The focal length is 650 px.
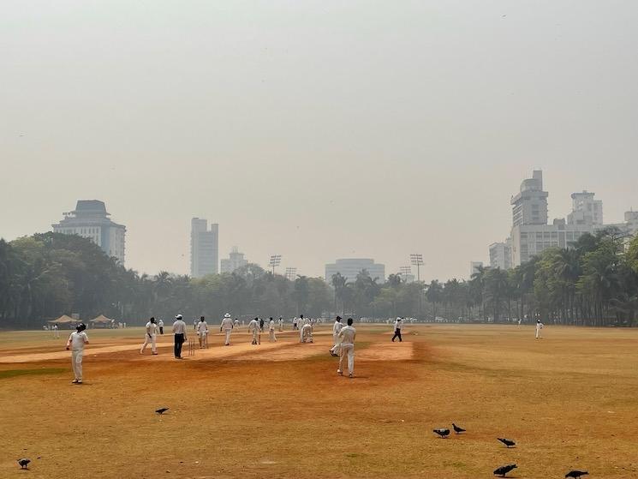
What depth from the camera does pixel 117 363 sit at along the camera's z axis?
34.1 metres

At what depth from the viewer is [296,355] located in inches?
1531

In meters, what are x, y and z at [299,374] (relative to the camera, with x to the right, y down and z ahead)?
(-0.84, 5.79, 27.94)

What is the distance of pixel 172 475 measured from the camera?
11.5m

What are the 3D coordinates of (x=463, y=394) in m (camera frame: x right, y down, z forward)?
(4.86, 5.21, 21.95)

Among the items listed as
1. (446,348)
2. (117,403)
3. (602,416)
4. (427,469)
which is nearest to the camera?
(427,469)

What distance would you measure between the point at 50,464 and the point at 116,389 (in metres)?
11.8

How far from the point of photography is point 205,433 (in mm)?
15508

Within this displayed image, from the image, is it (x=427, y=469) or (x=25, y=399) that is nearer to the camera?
(x=427, y=469)

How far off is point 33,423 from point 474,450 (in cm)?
1122

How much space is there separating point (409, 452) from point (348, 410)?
572 centimetres

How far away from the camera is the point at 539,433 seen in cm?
1547

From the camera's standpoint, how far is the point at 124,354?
41312 millimetres

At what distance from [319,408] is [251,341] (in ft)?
130

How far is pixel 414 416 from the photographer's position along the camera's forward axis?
58.2ft

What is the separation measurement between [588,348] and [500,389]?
2858 centimetres

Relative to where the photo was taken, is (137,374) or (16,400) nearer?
(16,400)

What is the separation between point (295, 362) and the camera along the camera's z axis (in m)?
33.7

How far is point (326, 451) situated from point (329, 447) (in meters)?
0.35

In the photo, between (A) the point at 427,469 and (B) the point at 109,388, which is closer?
(A) the point at 427,469

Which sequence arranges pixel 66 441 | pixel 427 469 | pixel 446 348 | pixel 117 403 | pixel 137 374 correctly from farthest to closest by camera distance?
pixel 446 348 > pixel 137 374 > pixel 117 403 > pixel 66 441 > pixel 427 469

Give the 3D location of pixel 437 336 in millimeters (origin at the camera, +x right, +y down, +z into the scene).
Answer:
(13318, 10905, 73625)

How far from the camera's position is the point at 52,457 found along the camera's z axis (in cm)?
1305
